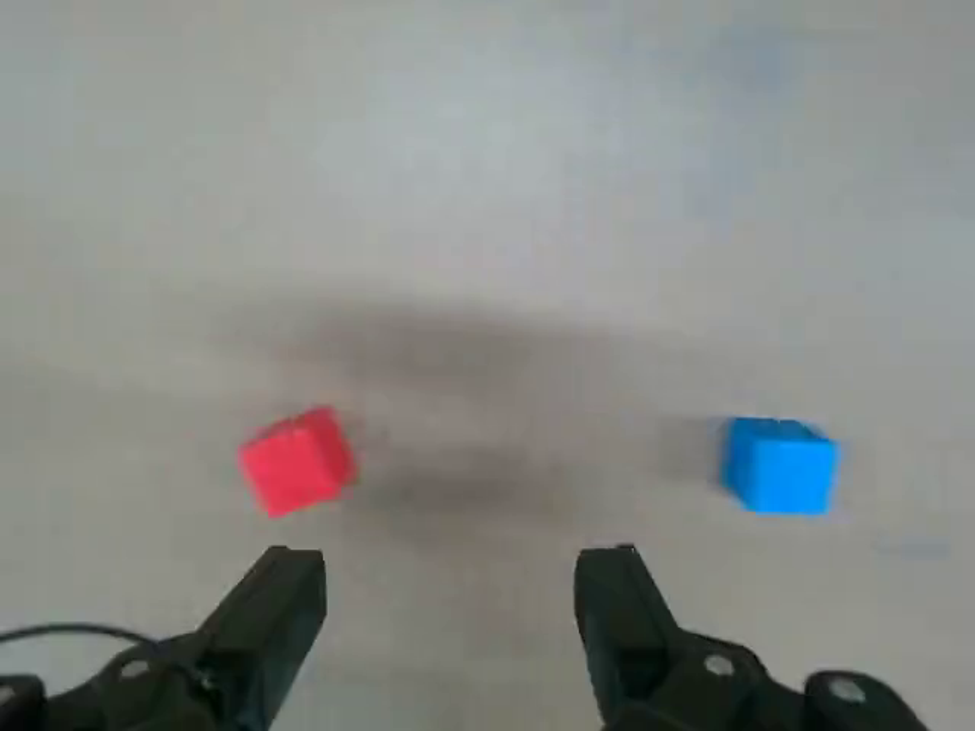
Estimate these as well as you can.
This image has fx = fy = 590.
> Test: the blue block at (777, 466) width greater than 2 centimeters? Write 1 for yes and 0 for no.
1
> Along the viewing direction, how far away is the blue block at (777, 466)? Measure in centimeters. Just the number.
25.9
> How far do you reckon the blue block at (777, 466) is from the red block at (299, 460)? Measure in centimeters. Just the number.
21.0
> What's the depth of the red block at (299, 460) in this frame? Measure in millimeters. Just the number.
255
